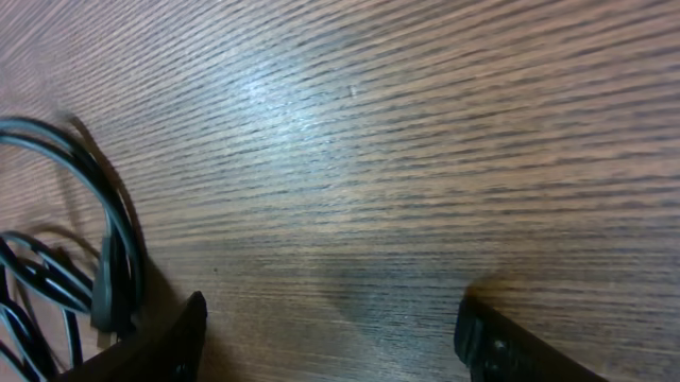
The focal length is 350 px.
What's the range from the camera to the spot at (102, 226)? Roughly is fine. Write numbers in words. -> Seventeen centimetres
What's farther from the viewpoint: the spot at (392, 261) or the spot at (538, 214)? -> The spot at (392, 261)
distance from the spot at (102, 226) to the spot at (408, 71)? Roughly is fine. Write numbers in words. -> Sixteen centimetres
